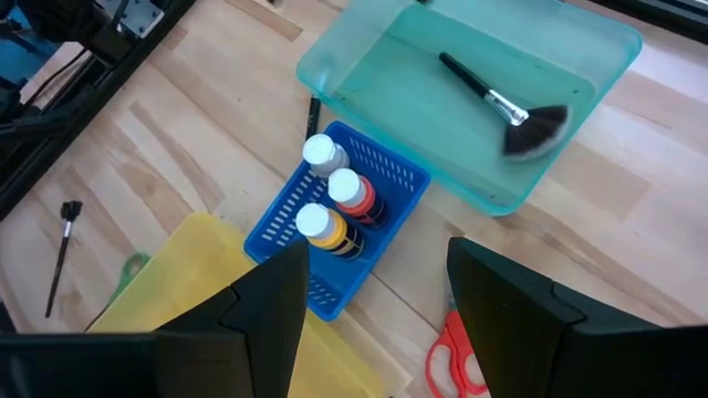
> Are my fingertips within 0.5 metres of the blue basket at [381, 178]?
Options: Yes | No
Yes
